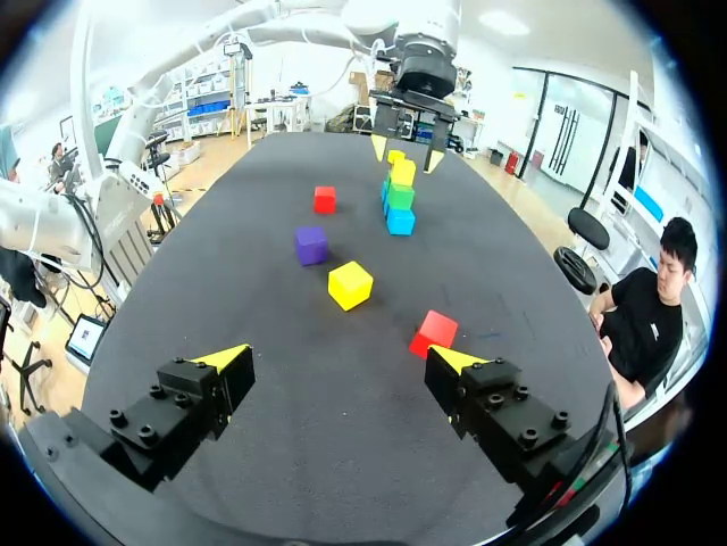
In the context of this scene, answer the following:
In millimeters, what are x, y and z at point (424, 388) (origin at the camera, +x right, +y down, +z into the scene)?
(63, 104, 176)

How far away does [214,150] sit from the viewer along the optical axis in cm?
292.3

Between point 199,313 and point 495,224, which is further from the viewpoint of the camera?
point 495,224

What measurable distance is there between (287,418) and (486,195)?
593 mm

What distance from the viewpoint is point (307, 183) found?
16.77 inches

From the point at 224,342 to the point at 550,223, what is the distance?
3428 mm

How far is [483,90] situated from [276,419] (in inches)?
205.37

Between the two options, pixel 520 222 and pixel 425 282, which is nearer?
pixel 425 282

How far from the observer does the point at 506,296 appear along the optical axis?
0.856 feet

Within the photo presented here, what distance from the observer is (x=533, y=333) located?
219 millimetres

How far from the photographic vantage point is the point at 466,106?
339.0 cm

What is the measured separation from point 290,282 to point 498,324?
237mm

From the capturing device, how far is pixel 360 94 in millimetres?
3155

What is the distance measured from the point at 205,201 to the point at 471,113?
4902mm

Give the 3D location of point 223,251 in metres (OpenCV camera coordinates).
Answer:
(-0.159, -0.017, 0.275)

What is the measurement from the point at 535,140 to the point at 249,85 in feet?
17.26

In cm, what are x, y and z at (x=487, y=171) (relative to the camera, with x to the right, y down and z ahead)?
(226.2, -152.9, 322.3)

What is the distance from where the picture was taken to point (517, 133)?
331.2cm

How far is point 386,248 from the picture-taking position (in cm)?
30.6

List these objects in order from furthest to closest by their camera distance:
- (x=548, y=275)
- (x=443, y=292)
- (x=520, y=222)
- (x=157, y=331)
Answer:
(x=520, y=222)
(x=548, y=275)
(x=443, y=292)
(x=157, y=331)

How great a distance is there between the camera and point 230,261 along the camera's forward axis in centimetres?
26.4

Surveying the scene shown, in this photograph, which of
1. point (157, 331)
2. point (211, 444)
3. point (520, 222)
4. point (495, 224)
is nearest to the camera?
point (211, 444)
